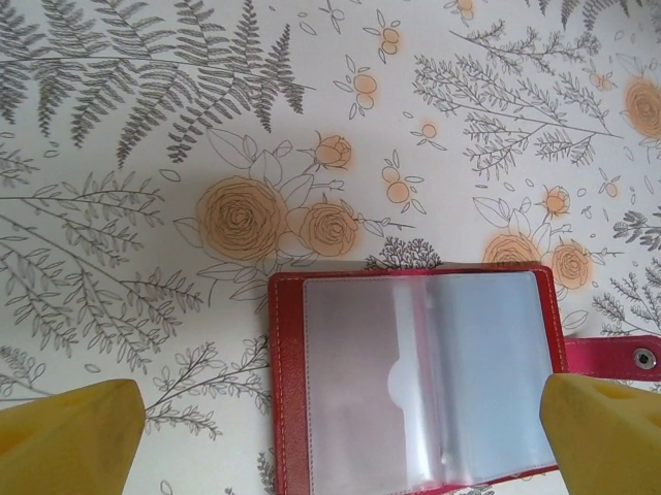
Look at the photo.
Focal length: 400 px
Q1. Depth of the card holder at (413,382) from the viewer (m)?
A1. 0.191 metres.

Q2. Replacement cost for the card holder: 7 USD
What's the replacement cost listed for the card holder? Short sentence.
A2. The replacement cost is 7 USD.

Q3. Calculate the distance from pixel (498,66) to the card holder at (413,382). Use m.
A3. 0.194 metres.

Q4. More than 0.4 metres between the camera and pixel (94,43)?
A4. No.

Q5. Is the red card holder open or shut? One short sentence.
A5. The red card holder is open.

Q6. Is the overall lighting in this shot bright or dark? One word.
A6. Bright

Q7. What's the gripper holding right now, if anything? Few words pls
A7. Nothing between the fingers

